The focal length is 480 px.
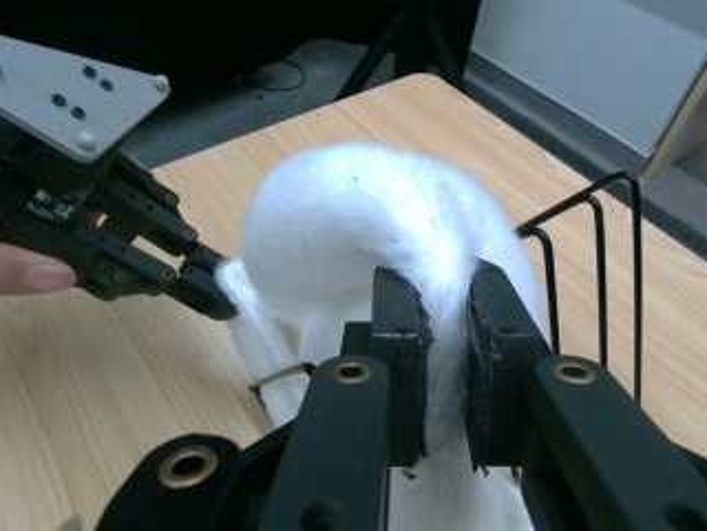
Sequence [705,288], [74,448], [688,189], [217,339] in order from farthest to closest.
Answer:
[688,189]
[705,288]
[217,339]
[74,448]

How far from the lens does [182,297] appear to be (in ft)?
0.86

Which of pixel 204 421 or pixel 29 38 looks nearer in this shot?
pixel 204 421

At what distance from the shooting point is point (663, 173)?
52.79 inches

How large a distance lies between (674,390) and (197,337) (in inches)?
13.30

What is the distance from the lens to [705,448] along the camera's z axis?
290mm

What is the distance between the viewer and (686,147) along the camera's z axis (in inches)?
53.12

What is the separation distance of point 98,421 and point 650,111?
1.43m

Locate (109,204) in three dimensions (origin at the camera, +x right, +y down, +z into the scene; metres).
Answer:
(-0.123, -0.031, 0.254)

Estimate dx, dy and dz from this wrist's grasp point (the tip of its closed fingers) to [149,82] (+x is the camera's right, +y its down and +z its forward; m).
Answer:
(-0.106, -0.087, 0.103)

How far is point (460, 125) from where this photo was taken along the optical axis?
50.8 centimetres

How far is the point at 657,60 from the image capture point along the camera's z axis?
3.786ft

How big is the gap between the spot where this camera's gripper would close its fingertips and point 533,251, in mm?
317

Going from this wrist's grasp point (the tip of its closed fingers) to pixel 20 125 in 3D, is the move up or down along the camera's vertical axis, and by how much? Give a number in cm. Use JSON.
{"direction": "up", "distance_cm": 5.8}

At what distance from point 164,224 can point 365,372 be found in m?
0.22

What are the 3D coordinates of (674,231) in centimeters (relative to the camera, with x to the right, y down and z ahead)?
(85.4, -9.1, 119.9)

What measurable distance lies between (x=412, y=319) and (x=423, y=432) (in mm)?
20

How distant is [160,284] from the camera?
0.819ft

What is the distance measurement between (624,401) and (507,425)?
0.02 metres

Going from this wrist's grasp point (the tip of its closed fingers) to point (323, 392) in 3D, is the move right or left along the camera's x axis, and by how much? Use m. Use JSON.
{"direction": "left", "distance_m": 0.022}

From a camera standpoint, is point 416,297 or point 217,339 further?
point 217,339

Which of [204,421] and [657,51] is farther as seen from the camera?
[657,51]

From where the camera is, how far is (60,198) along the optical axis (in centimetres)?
22.2

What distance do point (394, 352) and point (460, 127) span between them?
1.533ft

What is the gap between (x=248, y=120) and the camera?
152.0 cm

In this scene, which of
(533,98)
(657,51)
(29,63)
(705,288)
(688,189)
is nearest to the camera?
(29,63)

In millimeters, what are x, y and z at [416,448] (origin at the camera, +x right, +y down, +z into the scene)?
(11, 32, 83)
